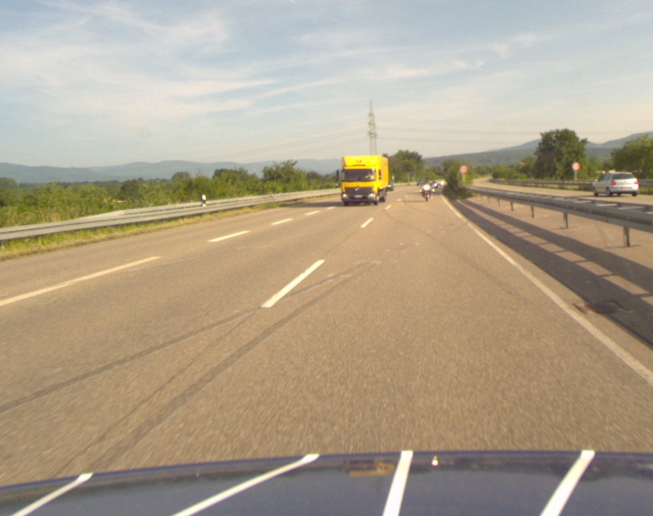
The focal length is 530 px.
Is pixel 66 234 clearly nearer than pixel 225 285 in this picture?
No

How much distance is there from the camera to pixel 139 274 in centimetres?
1114

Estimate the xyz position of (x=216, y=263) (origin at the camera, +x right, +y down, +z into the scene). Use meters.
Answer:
(-2.21, 0.06, 11.93)

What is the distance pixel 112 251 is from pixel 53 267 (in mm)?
3001

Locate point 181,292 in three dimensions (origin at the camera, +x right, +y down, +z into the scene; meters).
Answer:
(-2.16, 0.50, 8.99)

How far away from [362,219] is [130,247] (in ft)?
31.6

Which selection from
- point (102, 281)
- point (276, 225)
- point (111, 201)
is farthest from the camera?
point (111, 201)

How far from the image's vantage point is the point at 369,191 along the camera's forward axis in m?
34.0

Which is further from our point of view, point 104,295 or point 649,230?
point 104,295

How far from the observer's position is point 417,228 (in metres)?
18.3

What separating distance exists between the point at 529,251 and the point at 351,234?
6.77m

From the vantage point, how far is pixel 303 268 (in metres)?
10.7

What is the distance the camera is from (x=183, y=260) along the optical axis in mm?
12793

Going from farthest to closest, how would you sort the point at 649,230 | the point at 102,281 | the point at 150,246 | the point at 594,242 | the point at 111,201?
the point at 111,201 > the point at 150,246 > the point at 594,242 > the point at 102,281 > the point at 649,230

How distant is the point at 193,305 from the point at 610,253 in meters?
7.48

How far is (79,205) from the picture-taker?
27983mm

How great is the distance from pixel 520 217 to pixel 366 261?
10455mm

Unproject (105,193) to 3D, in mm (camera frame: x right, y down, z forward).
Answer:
(-11353, -3610, 30209)

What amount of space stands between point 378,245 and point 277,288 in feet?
17.7

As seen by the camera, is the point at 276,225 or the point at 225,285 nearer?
the point at 225,285

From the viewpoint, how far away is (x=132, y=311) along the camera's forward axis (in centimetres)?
796

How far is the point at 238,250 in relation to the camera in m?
14.3

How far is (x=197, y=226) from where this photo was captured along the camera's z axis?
24271 mm
